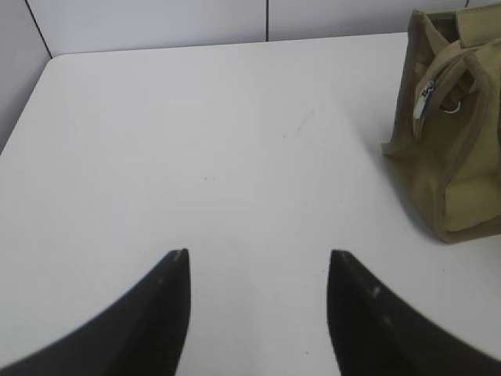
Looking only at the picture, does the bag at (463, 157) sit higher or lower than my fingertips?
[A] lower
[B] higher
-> B
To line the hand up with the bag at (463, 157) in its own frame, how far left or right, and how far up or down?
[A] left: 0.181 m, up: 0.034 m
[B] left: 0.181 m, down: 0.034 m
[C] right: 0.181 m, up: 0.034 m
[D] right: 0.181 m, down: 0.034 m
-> D
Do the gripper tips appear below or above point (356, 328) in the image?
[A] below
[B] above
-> B
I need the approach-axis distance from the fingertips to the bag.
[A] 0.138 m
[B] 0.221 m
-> B
